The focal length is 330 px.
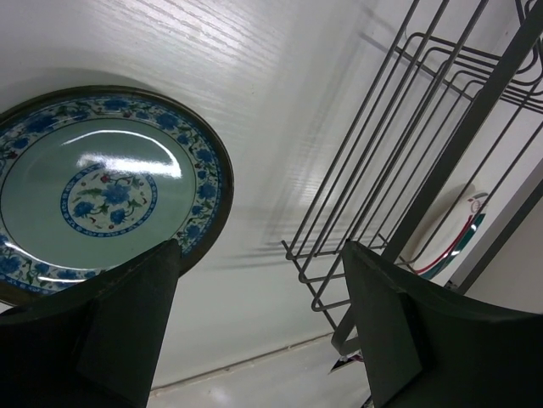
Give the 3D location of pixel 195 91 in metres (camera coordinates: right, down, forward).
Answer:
(-0.047, -0.067, 0.196)

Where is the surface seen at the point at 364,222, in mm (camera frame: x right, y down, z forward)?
(107, 21, 395)

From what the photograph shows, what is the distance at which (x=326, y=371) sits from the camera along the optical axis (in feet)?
2.07

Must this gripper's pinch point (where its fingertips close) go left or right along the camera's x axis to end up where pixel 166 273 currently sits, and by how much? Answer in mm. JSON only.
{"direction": "left", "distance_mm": 35}

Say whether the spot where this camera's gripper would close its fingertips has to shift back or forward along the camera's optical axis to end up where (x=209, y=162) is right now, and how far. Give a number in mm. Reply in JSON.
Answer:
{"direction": "forward", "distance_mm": 68}

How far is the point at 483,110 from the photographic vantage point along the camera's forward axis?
172 millimetres

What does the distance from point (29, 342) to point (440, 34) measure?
0.34m

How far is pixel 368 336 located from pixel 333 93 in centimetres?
19.8

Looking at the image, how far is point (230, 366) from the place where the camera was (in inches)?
16.02

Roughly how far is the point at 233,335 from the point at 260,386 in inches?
6.58

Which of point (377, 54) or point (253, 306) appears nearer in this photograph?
point (377, 54)

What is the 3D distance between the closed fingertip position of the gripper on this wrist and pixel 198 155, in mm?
91

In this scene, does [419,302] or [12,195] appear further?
[12,195]

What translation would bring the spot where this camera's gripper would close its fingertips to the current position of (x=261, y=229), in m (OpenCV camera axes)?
(-0.005, 0.004, 0.150)

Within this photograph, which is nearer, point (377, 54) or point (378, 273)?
point (378, 273)

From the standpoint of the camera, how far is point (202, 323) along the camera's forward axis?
327 mm

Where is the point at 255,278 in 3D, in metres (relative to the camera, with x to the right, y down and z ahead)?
(-0.019, 0.075, 0.336)

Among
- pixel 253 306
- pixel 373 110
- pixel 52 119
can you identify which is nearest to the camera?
pixel 52 119

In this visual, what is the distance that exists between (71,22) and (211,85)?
7.5 centimetres

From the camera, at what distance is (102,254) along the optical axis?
0.710 ft

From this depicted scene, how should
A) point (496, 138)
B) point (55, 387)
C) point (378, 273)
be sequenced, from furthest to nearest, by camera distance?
1. point (496, 138)
2. point (378, 273)
3. point (55, 387)

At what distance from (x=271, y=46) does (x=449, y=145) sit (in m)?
0.12

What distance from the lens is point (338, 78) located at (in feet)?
0.83

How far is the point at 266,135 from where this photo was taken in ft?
0.80

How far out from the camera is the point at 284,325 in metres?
0.43

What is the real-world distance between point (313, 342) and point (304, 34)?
44.5 centimetres

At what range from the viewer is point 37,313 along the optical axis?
0.07m
